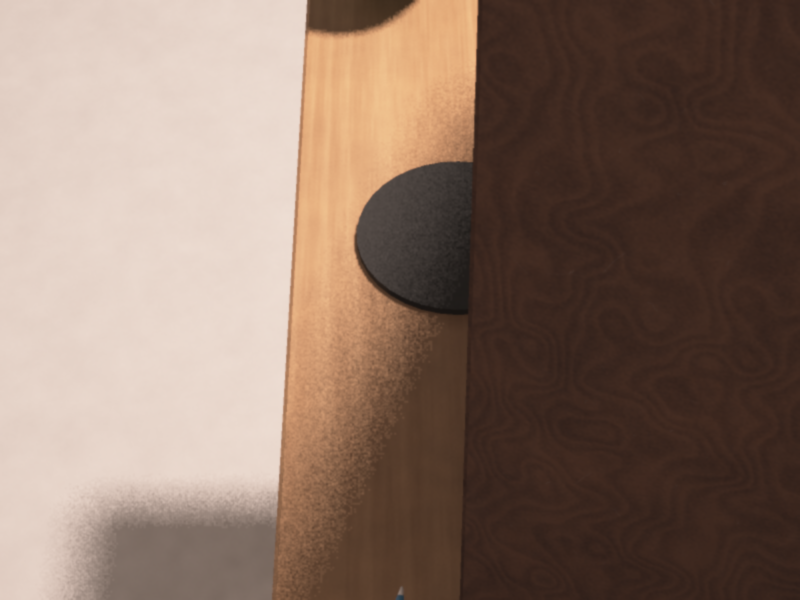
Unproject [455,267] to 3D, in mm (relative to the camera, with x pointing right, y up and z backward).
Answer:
(27, 16, -708)

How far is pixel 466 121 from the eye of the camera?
782 millimetres

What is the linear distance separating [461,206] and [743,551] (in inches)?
11.91

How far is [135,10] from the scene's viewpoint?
6.163 feet

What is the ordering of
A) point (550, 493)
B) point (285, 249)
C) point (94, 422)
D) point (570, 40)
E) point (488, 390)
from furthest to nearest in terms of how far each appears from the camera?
point (285, 249)
point (94, 422)
point (550, 493)
point (488, 390)
point (570, 40)

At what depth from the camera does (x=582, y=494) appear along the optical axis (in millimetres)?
483

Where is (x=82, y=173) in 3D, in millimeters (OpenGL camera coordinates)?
(-368, 147, -1685)

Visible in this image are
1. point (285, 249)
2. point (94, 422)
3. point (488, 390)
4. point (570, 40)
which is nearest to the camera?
point (570, 40)

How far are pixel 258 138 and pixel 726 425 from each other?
1335 mm

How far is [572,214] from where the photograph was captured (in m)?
0.388

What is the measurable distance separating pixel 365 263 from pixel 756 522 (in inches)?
11.66

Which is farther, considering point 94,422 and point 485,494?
point 94,422

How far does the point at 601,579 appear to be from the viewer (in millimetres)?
518

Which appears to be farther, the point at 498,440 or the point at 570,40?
the point at 498,440

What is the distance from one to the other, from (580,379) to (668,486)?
0.173 ft

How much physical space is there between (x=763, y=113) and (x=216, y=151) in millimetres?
1403

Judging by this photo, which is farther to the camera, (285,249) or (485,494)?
(285,249)

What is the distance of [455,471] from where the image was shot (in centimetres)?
63.6

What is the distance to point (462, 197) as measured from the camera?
739mm

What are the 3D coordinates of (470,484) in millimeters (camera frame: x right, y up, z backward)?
(24, -64, -504)

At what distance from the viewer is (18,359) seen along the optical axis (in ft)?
4.948

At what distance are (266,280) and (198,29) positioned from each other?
17.36 inches

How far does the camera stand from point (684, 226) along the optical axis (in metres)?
0.377
